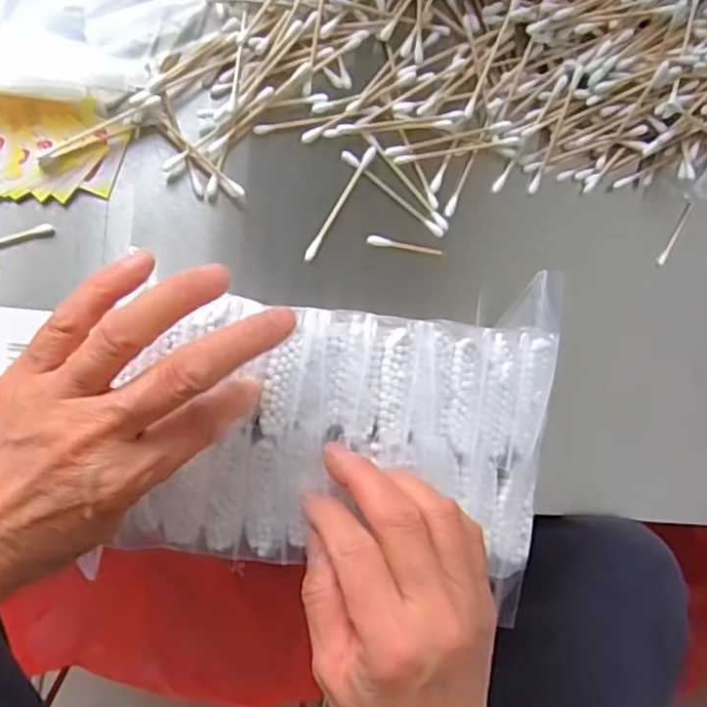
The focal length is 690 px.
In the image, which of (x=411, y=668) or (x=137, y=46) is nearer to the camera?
(x=411, y=668)

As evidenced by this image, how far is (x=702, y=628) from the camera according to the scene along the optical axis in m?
0.69

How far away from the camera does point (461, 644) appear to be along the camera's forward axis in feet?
0.86

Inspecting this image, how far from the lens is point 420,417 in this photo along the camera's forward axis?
1.077 feet

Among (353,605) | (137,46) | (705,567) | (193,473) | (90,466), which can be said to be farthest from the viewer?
(705,567)

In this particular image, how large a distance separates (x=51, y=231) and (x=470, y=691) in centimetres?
31.1

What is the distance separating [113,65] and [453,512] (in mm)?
290

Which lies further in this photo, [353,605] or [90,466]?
[353,605]

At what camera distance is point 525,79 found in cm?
40.4

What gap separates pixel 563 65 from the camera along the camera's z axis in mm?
395

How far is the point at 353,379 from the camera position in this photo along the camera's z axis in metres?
0.33

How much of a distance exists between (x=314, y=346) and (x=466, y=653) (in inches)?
5.76

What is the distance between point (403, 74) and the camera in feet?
1.28

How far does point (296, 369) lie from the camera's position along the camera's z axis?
32.0 cm

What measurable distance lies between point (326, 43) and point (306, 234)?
22.6 centimetres

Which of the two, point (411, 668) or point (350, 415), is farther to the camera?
point (350, 415)

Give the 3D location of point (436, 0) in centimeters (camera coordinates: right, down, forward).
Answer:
(4.7, -19.9, 39.6)

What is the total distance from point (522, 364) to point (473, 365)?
2.4 cm

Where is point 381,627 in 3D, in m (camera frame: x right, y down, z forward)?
(0.011, 0.104, 0.261)

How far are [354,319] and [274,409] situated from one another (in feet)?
0.18

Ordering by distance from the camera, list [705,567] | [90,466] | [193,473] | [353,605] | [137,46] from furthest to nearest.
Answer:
[705,567]
[137,46]
[193,473]
[353,605]
[90,466]

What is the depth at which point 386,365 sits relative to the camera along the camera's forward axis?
0.33 meters

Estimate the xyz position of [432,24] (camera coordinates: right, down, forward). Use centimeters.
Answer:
(4.5, -18.6, 39.8)
